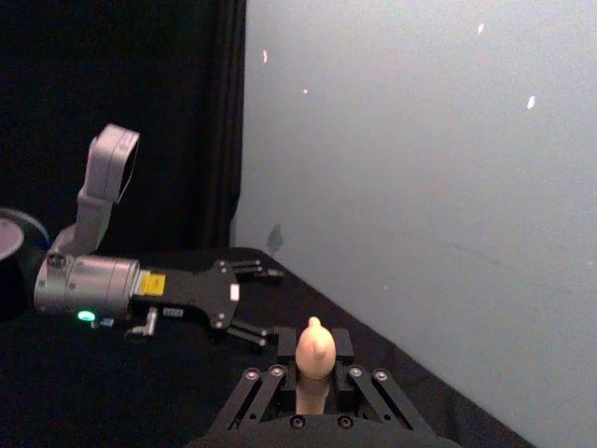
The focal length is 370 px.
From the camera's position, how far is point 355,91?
1.997 ft

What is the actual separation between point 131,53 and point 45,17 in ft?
0.542

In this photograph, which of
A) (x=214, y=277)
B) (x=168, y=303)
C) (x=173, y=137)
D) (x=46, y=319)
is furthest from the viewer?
(x=173, y=137)

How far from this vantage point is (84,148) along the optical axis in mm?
830

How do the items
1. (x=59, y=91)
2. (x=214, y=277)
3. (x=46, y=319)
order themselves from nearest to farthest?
1. (x=214, y=277)
2. (x=46, y=319)
3. (x=59, y=91)

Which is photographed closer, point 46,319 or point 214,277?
point 214,277

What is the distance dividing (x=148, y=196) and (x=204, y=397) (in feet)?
2.102

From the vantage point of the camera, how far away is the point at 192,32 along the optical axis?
88.3 centimetres

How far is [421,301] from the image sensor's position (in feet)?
1.714

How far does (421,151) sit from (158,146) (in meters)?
0.658

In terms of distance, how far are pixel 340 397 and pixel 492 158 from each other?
0.392 metres

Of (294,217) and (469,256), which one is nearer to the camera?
(469,256)

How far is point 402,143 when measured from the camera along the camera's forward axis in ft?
1.759

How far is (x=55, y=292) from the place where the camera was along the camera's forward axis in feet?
0.998

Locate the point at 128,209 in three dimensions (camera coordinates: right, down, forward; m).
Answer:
(-0.417, -0.036, 0.906)

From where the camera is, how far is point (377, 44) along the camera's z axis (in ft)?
1.854

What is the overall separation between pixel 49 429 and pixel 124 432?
0.066m

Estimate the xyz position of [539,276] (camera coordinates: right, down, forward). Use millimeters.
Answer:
(262, 57, 393)

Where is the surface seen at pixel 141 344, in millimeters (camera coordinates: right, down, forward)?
(-204, 158, 479)

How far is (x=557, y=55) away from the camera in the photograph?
369 millimetres

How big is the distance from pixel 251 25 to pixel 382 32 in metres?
0.456

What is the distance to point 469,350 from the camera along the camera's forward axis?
1.525 ft
